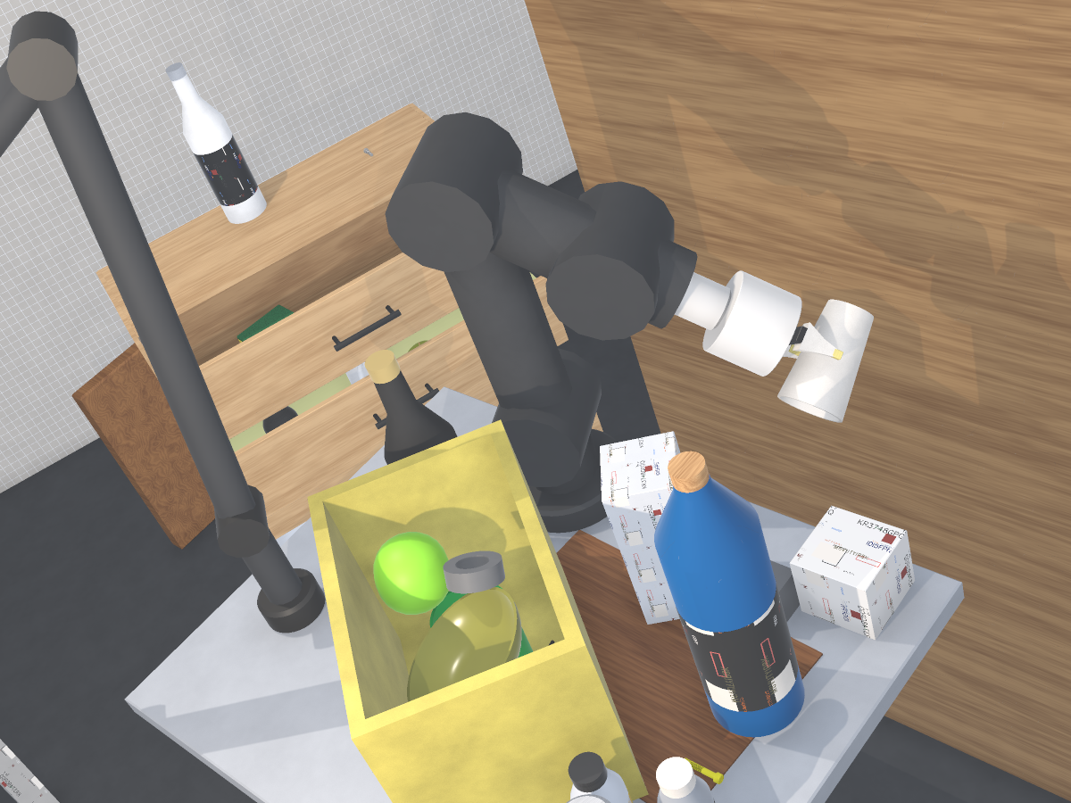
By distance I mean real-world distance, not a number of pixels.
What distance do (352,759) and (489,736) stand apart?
0.281 meters

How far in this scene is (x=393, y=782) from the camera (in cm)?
114.3

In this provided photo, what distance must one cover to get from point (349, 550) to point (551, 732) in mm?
313

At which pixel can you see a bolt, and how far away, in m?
[707, 772], 1.232 m

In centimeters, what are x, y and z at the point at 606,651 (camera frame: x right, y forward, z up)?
(7.0, 137.2, -24.8)

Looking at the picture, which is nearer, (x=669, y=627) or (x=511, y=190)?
(x=511, y=190)

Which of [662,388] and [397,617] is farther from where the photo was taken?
[662,388]

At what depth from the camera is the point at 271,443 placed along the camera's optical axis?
91.01 inches

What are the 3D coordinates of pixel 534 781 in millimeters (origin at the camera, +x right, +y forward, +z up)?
(-1, 1188, -326)

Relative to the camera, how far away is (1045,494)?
1.685 m

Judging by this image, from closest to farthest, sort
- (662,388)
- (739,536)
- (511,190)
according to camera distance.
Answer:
1. (739,536)
2. (511,190)
3. (662,388)

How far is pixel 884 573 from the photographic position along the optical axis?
1.270m

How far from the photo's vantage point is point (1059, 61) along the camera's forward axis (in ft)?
4.172

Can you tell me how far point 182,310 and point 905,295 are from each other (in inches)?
49.92

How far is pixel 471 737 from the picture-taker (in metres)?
1.134

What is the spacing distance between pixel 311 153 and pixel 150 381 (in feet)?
2.637

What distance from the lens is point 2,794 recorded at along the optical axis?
275.4cm

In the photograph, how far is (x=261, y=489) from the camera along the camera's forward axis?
2.348m
